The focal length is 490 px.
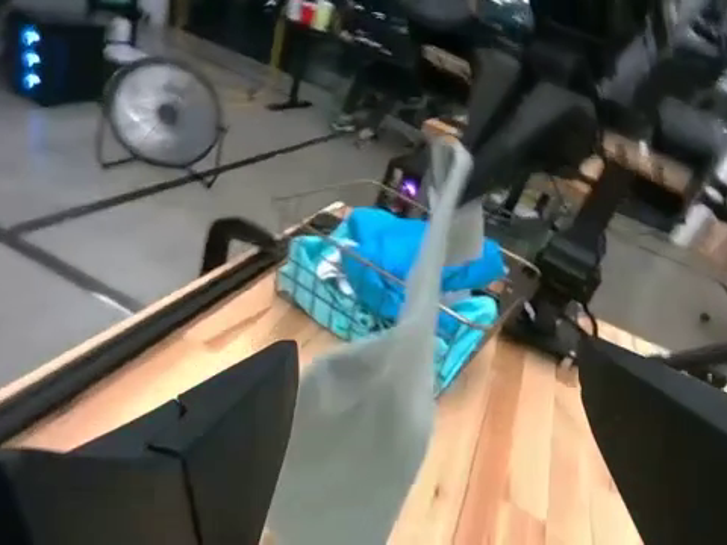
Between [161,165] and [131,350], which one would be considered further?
[161,165]

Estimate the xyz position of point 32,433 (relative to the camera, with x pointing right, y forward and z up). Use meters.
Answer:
(-0.246, 0.381, -0.121)

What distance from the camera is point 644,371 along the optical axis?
3.27 inches

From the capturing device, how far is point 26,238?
6.538 ft

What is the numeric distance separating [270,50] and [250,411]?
541.5cm

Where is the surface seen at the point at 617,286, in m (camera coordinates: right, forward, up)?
(1.853, 3.445, -0.105)

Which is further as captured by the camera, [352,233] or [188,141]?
[188,141]

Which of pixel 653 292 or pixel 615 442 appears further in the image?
pixel 653 292

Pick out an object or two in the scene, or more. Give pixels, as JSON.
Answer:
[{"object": "cloth", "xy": [383, 395]}]

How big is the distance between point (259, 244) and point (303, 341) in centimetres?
16.7

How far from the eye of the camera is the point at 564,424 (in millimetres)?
567

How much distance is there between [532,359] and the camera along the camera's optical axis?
66.9 cm

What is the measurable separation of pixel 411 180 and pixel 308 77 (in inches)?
111.50

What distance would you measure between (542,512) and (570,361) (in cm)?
27.6

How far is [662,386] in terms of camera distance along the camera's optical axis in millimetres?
76

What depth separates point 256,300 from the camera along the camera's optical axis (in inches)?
23.67

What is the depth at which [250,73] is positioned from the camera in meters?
5.086

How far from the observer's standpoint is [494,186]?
23.8cm
